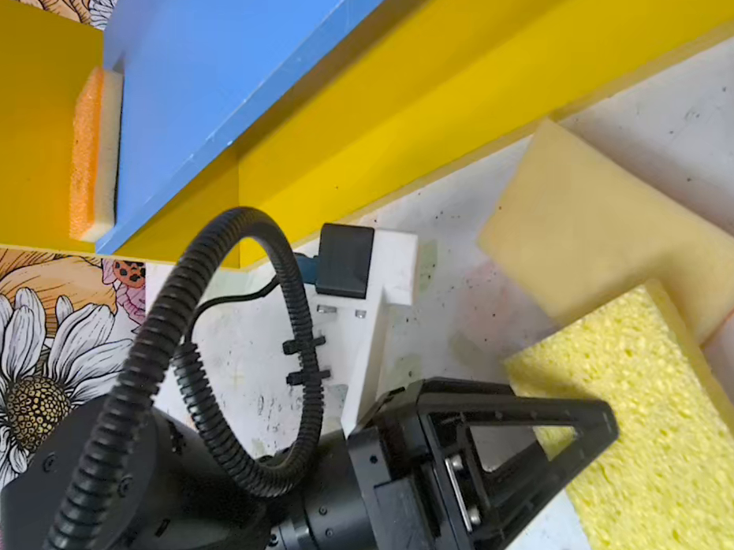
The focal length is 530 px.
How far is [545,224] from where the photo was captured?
25.7 centimetres

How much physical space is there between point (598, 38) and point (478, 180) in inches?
3.73

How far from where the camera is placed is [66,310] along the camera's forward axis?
2.629 feet

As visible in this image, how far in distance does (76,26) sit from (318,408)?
44.6cm

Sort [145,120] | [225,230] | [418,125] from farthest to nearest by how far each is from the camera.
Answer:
1. [145,120]
2. [418,125]
3. [225,230]

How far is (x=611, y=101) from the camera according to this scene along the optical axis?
0.839 ft

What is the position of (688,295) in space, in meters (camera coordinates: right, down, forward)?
(0.127, 0.008, 0.205)

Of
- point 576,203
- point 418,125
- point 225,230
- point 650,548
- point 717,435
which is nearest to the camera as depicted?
point 225,230

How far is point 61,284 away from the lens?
2.644 ft

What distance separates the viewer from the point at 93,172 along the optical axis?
407 mm

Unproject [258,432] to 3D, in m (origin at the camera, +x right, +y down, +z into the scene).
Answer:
(-0.103, 0.143, 0.506)

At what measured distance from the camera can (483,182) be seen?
314 mm

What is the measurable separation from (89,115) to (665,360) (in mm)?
429

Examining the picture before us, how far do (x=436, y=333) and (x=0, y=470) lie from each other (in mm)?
685

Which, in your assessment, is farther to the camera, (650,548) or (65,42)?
(65,42)

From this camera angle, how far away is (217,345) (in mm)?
601

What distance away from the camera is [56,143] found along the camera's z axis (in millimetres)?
457

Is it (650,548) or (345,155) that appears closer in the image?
(650,548)

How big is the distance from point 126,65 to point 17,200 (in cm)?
13.3

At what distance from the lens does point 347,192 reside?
0.404 meters

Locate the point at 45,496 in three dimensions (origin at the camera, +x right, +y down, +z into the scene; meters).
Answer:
(-0.112, 0.072, 0.185)

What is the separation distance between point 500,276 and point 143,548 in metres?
0.212

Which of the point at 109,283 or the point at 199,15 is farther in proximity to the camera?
the point at 109,283
